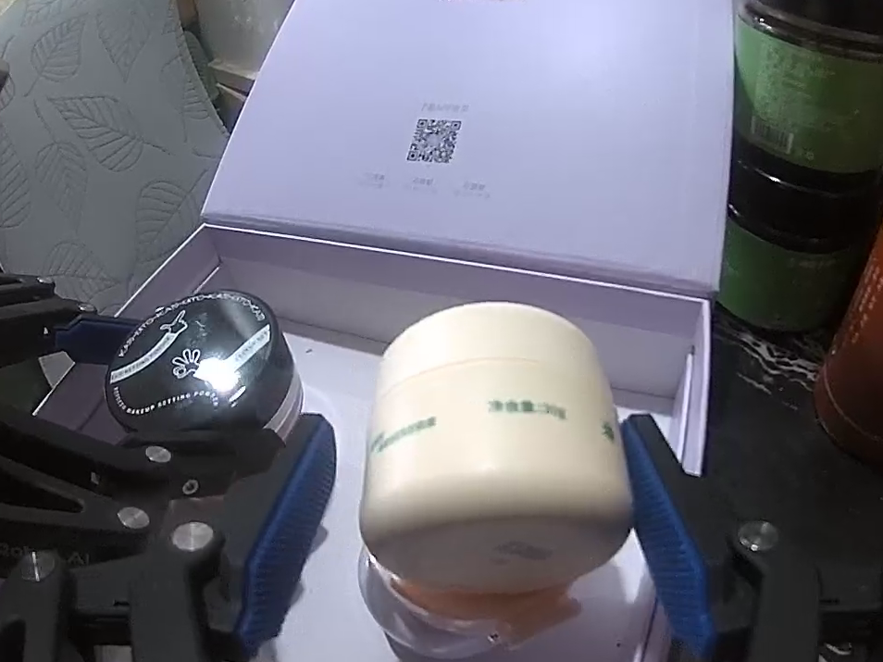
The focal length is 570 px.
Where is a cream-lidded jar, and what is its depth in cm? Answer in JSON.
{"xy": [493, 421], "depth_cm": 8.7}
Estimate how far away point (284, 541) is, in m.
0.080
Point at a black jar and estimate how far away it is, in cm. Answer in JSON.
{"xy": [202, 361], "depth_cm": 17.0}
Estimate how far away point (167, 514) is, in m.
0.117
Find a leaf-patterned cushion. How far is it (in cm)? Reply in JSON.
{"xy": [81, 134], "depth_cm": 63.8}
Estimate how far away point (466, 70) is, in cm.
22.8
